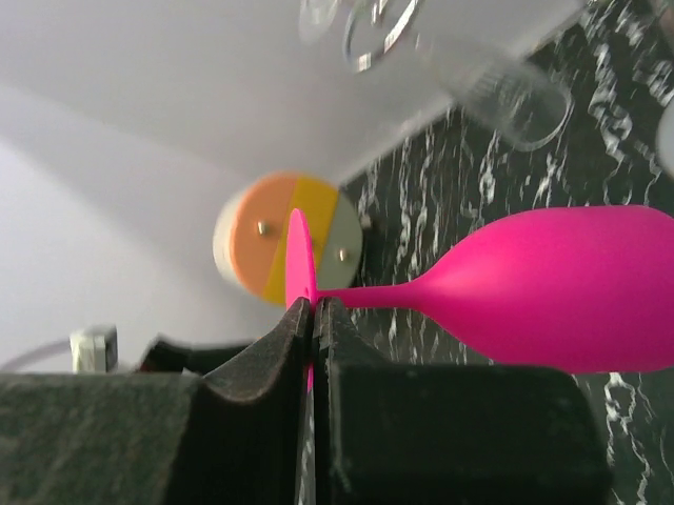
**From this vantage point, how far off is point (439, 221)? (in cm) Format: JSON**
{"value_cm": 62.2}

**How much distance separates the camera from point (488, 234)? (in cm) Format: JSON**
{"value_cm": 18.3}

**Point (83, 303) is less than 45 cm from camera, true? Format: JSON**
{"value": false}

